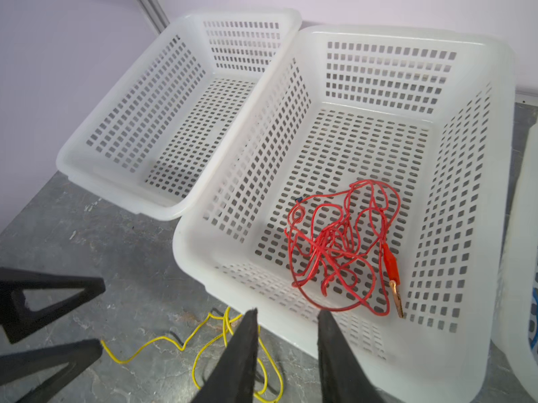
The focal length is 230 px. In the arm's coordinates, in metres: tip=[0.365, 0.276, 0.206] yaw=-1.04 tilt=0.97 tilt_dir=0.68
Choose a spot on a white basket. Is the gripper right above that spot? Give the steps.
White basket: at (414, 128)
Where the gripper would land: (308, 322)
Offset right in the picture ≈ 0.160 m
Offset up in the picture ≈ 0.240 m
Picture right, in the arm's axes = (cos(yaw), sin(yaw)) = (cos(-1.04), sin(-1.04)) = (0.506, -0.862)
Picture up, in the arm's axes = (-sin(yaw), cos(yaw)) = (0.862, 0.506)
Move = offset right × picture right + offset up × picture up = 0.160 × (0.506, -0.862) + 0.240 × (0.862, 0.506) = (0.288, -0.016) m
New position = tip + move = (0.365, 0.276) + (0.288, -0.016) = (0.653, 0.260) m
Distance to move = √(0.288² + (-0.016)²) = 0.288 m
Lined up (within 0.02 m)? 0.288 ≥ 0.02, so no
